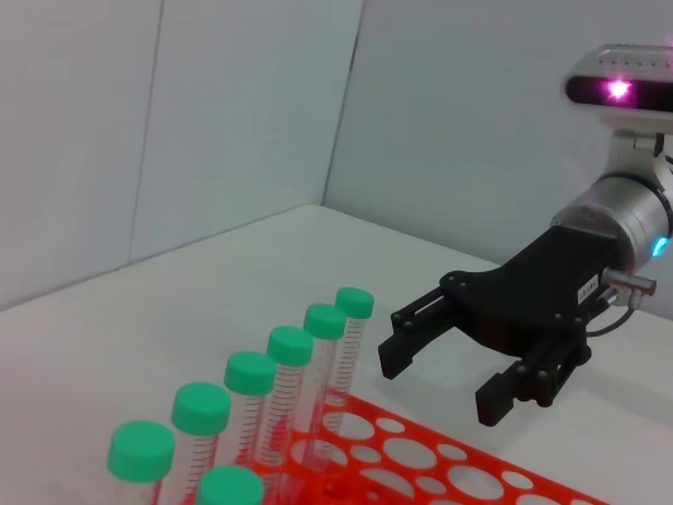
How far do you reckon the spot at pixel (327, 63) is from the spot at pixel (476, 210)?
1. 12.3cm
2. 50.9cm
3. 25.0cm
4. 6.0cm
3
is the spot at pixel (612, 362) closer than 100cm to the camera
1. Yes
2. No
1
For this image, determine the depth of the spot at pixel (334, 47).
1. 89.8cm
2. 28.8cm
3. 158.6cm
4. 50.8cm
1
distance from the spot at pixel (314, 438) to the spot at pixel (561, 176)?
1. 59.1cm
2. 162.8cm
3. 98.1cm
1
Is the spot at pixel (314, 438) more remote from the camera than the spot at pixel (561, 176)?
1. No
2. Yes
1
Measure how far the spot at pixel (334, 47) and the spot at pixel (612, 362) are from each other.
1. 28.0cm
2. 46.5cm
2
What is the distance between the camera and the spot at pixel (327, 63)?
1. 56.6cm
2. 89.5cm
2
